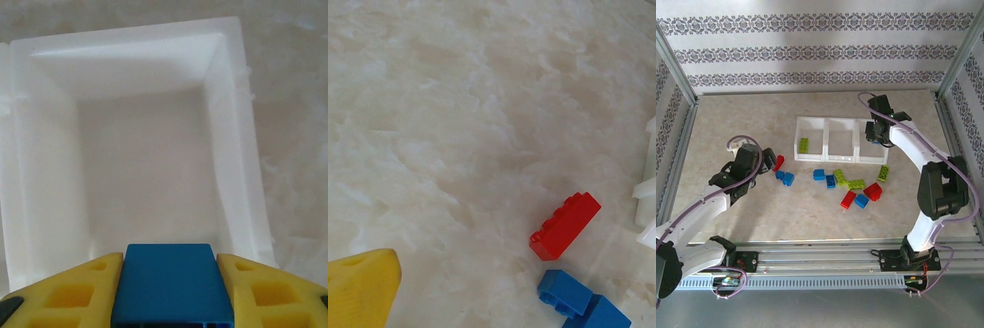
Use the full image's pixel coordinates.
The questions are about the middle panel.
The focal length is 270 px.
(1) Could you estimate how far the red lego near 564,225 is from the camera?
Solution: 8.7 inches
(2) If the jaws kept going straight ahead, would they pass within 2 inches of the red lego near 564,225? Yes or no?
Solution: no
